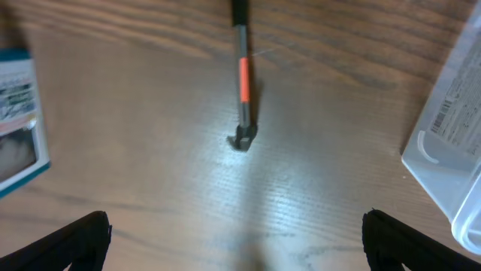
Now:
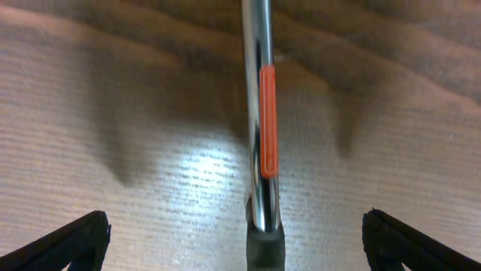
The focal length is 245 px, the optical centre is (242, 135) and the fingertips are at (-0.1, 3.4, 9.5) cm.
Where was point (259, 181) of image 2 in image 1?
[241, 104]
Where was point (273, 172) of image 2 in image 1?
[245, 101]
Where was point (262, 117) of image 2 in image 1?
[241, 78]
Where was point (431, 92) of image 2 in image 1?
[328, 71]
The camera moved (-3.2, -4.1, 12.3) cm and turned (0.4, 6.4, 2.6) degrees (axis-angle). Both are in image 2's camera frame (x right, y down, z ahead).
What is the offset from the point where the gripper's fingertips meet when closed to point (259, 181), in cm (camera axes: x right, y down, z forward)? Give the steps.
Same point in image 1: (241, 104)
Lens distortion: small
Without the rotation = (241, 104) rotated by (-0.4, -6.4, -2.6) degrees = (212, 106)
Shift in y = 106 - 181 = -75 px
Pixels from centre = 106 - 135 = -29 px
Depth = (focal length * move down - pixels from centre * move ahead) / shift = (245 * (-4.1) - (-29) * 12.3) / (-75) = (-1004.5 - (-356.7)) / (-75) = -647.8 / (-75) = 8.6 cm
Right of the camera = (x - centre x) * depth / focal length = (259 - 242) * 8.6 / 245 = 0.6 cm
Down from the camera = (y - centre y) * depth / focal length = (181 - 135) * 8.6 / 245 = 1.6 cm
Offset = (right, down, depth) - fingertips = (0.6, 1.6, 8.6) - (-0.1, 3.4, 9.5) = (0.7, -1.8, -0.9) cm
Between the fingers? no
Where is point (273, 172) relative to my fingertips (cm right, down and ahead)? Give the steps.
Same point in image 1: (245, 101)
Lens distortion: small
Without the rotation = (245, 101) rotated by (-0.4, -6.4, -2.6) degrees = (216, 103)
Shift in y = 103 - 172 = -69 px
Pixels from centre = 103 - 135 = -32 px
Depth = (focal length * move down - pixels from centre * move ahead) / shift = (245 * (-4.1) - (-32) * 12.3) / (-69) = (-1004.5 - (-393.6)) / (-69) = -610.9 / (-69) = 8.9 cm
Right of the camera = (x - centre x) * depth / focal length = (273 - 242) * 8.9 / 245 = 1.1 cm
Down from the camera = (y - centre y) * depth / focal length = (172 - 135) * 8.9 / 245 = 1.3 cm
Offset = (right, down, depth) - fingertips = (1.1, 1.3, 8.9) - (-0.1, 3.4, 9.5) = (1.2, -2.1, -0.6) cm
Between the fingers? no
